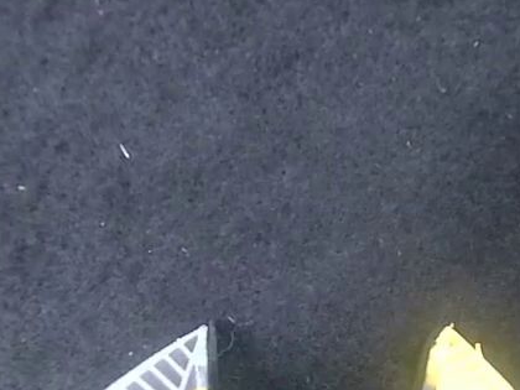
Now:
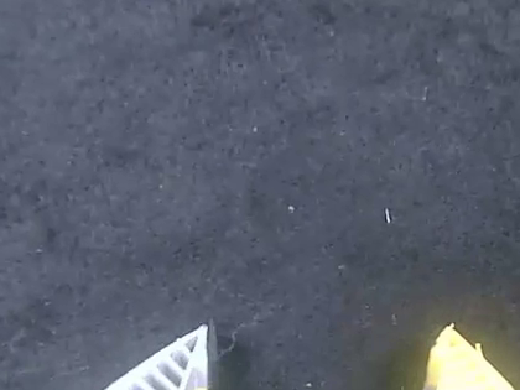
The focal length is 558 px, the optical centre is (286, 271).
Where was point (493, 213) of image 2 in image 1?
[239, 98]
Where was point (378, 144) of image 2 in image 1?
[80, 82]
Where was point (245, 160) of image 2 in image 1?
out of view
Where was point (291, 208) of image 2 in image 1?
[25, 187]
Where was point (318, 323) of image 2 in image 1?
[112, 289]
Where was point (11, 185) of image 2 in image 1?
out of view
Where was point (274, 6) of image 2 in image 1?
out of view
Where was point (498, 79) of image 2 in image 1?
out of view
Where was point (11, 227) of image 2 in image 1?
out of view
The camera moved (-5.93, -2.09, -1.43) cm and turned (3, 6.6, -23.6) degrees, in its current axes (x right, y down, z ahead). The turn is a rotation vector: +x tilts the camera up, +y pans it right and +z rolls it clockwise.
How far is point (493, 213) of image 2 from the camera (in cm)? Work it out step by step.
Match in image 1: (239, 98)
Lens distortion: small
With the camera's turn undone = (239, 98) rotated by (-3, -6.6, 23.6) degrees = (244, 110)
Shift in x = 244 - 493 = -249 px
Pixels from centre = 244 - 286 = -42 px
Depth = (focal length * move right - pixels from centre * move ahead) / shift = (558 * (-5.93) - (-42) * (-1.43)) / (-249) = (-3308.94 - 60.06) / (-249) = -3369 / (-249) = 13.5 cm
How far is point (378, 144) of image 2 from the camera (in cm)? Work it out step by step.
Match in image 1: (80, 82)
Lens distortion: small
With the camera's turn undone = (80, 82) rotated by (-3, -6.6, 23.6) degrees = (102, 26)
Shift in x = 102 - 378 = -276 px
Pixels from centre = 102 - 286 = -184 px
Depth = (focal length * move right - pixels from centre * move ahead) / shift = (558 * (-5.93) - (-184) * (-1.43)) / (-276) = (-3308.94 - 263.12) / (-276) = -3572.06 / (-276) = 12.9 cm
